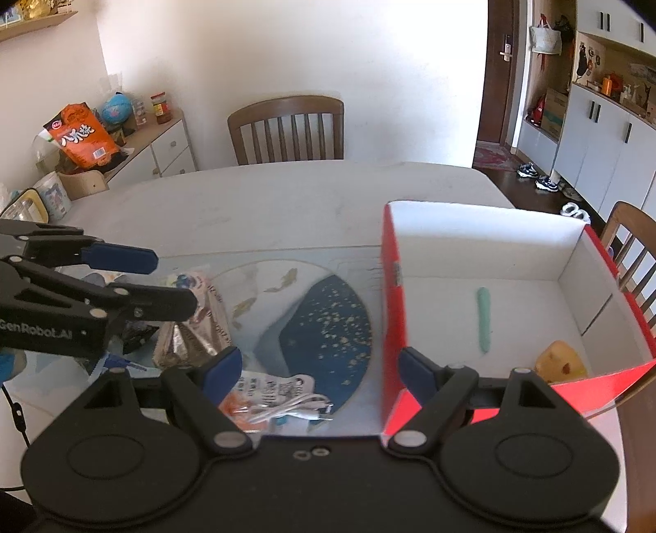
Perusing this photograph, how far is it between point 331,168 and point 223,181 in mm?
235

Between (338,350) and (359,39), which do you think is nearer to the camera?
(338,350)

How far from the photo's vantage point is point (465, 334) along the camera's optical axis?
0.316 m

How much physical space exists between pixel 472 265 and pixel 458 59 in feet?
3.570

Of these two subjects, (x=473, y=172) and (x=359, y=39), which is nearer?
(x=473, y=172)

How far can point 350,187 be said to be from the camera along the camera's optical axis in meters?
0.554

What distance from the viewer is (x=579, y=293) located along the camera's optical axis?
295 mm

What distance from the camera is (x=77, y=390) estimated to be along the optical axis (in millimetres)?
285

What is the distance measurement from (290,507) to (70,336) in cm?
10.7

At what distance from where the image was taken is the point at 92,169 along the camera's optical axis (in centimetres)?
69.3

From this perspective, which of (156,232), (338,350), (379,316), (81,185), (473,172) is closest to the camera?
(338,350)

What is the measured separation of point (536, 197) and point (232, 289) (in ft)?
8.154

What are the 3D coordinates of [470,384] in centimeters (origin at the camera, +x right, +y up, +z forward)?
(4.5, -3.1, 7.9)

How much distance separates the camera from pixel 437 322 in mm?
331

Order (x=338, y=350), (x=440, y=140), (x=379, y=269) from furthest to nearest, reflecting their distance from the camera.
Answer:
(x=440, y=140), (x=379, y=269), (x=338, y=350)

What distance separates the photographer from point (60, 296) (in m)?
0.090

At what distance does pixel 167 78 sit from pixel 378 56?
88.5 cm

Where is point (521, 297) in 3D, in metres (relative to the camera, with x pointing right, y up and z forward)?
(0.266, -0.024, 0.342)

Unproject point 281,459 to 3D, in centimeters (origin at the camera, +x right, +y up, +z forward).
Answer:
(-0.7, -3.4, 5.0)

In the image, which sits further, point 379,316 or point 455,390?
point 379,316

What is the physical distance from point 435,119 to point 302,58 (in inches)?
24.01

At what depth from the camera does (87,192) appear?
0.694 meters

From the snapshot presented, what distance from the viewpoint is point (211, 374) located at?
3.85 inches
